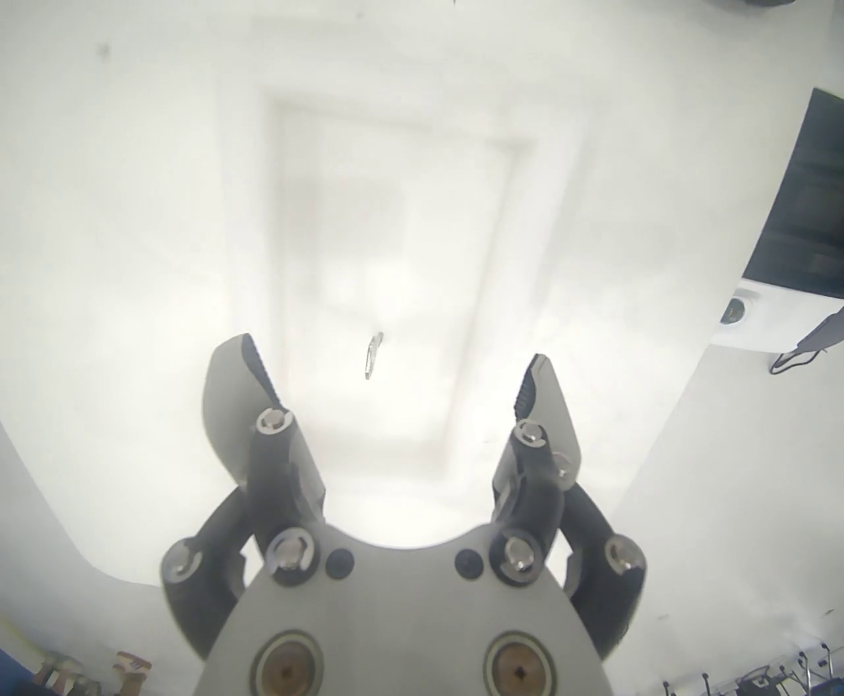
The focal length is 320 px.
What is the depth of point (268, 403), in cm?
9.7
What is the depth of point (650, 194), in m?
0.189
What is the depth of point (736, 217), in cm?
19.5
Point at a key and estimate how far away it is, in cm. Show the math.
Pixel: (372, 355)
Edges: (365, 377), (378, 332)
Size in pixels = √((378 - 365)² + (377 - 332)²) = 47 px
Real size ≈ 3.5 cm
Distance = focal length · real size / size in pixels = 320 · 3.5 / 47 = 23.8 cm
